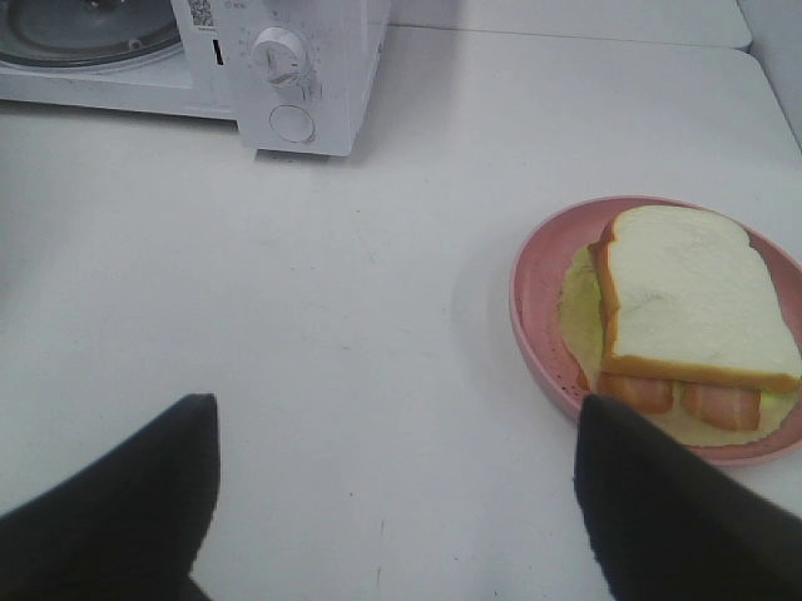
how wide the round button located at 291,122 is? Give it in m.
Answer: ~0.035 metres
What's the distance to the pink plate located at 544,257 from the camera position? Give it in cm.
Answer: ~45.3 centimetres
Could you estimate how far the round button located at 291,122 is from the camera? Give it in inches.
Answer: ~19.7 inches
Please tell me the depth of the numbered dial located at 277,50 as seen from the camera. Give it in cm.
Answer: ~43.5 centimetres
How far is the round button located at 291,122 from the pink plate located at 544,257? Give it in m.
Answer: ~0.226 metres
